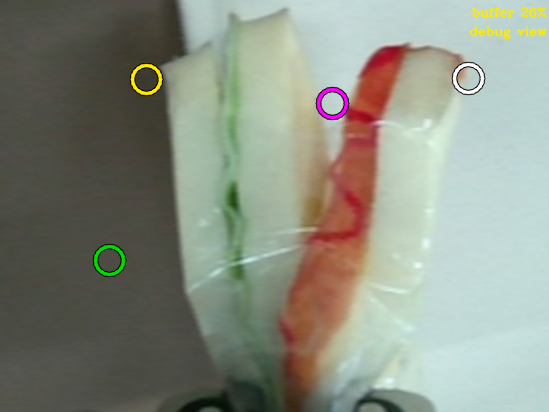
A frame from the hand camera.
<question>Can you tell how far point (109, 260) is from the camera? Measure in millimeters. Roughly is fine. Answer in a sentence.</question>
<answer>The depth of point (109, 260) is 257 mm.</answer>
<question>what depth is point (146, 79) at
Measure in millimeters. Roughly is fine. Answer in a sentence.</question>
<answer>Point (146, 79) sits 229 mm from the camera.</answer>
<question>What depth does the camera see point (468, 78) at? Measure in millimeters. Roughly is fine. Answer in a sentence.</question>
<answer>The camera depth at point (468, 78) is 237 mm.</answer>
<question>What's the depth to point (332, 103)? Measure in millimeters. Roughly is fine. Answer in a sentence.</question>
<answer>The estimated depth of point (332, 103) from the camera is 235 mm.</answer>
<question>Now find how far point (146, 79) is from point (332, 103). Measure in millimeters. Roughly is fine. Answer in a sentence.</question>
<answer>Measured point to point, point (332, 103) and point (146, 79) are 61 mm apart.</answer>
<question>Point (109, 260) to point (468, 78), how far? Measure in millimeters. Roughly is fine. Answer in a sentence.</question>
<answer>The distance of point (109, 260) from point (468, 78) is about 142 mm.</answer>
